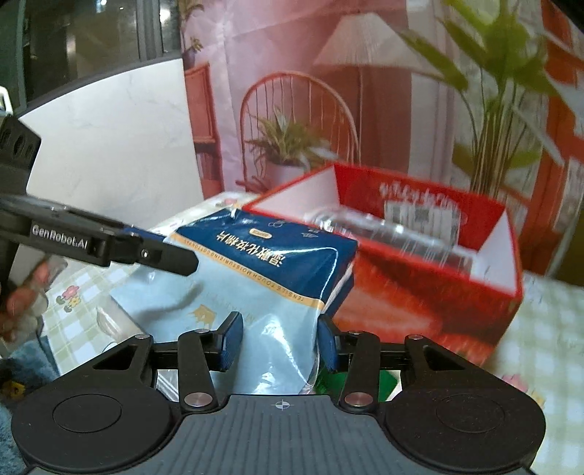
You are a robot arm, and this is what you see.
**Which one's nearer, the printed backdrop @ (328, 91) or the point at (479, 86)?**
The point at (479, 86).

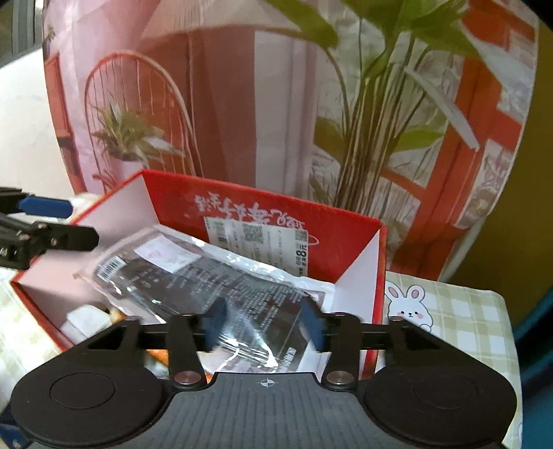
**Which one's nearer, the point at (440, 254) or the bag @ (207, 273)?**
The bag @ (207, 273).

